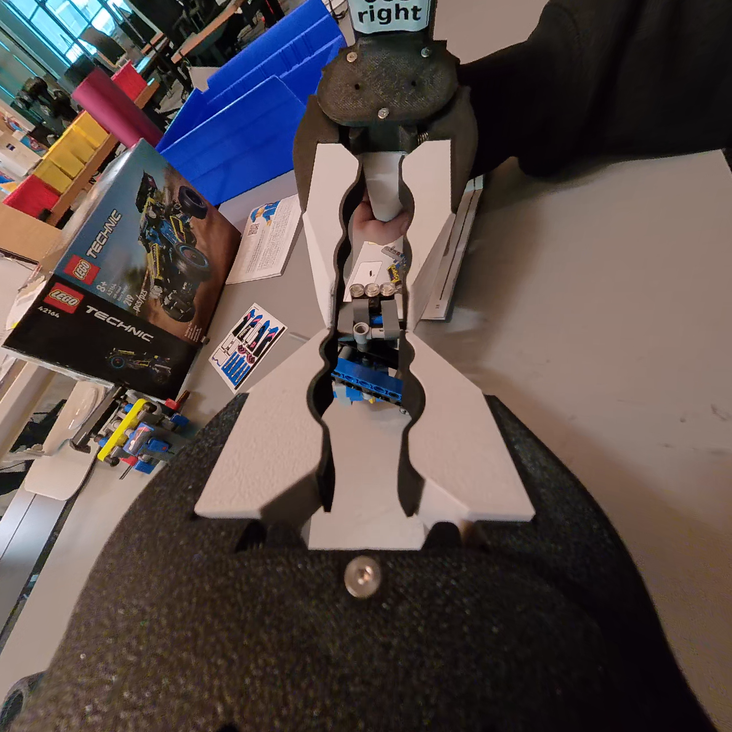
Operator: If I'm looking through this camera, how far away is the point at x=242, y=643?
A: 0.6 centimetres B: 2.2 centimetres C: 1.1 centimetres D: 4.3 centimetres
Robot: D
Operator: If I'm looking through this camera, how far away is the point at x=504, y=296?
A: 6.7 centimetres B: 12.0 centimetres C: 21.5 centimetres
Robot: C
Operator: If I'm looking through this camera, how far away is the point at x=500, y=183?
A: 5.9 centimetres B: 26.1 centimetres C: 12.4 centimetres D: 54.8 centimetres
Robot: B
